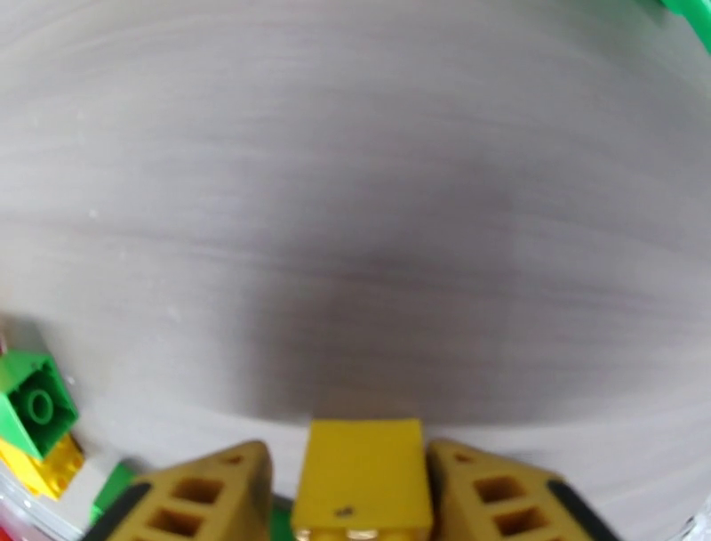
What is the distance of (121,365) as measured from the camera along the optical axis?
0.100 m

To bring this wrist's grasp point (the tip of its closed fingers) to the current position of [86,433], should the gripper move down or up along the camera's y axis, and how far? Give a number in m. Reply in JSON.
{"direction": "down", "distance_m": 0.021}

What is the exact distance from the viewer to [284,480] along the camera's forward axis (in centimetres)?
11.2

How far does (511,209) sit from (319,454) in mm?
74

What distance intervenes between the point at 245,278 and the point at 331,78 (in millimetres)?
50

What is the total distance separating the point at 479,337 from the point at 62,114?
13.4cm

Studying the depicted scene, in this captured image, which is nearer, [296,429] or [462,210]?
[462,210]

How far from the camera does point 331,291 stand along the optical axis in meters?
0.087

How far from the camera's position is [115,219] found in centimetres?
8.4

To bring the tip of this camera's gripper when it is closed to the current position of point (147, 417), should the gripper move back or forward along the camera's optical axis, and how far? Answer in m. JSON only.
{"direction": "forward", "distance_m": 0.017}

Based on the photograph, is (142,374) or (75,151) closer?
(75,151)

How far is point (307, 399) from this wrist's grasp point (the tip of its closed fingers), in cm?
2.2

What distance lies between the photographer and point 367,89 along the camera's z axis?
7.2 centimetres

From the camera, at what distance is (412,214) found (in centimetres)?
8.0

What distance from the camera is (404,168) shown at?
0.077 meters

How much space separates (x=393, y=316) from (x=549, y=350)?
1.81 inches

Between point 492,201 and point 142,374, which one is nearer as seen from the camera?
point 492,201

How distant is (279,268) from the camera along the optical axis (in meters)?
0.086

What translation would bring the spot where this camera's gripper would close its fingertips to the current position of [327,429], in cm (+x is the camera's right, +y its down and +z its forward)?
(-0.9, -0.8, 0.3)

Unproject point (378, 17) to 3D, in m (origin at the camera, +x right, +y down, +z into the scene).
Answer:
(0.006, -0.056, 0.066)

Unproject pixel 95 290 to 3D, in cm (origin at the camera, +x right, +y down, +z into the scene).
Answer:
(-7.8, 0.5, 9.2)

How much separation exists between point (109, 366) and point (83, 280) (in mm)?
30

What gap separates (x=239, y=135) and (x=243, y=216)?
0.019m

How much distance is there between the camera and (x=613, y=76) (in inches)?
2.52

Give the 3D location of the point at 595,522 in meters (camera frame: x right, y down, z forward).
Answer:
(0.045, 0.046, 0.043)
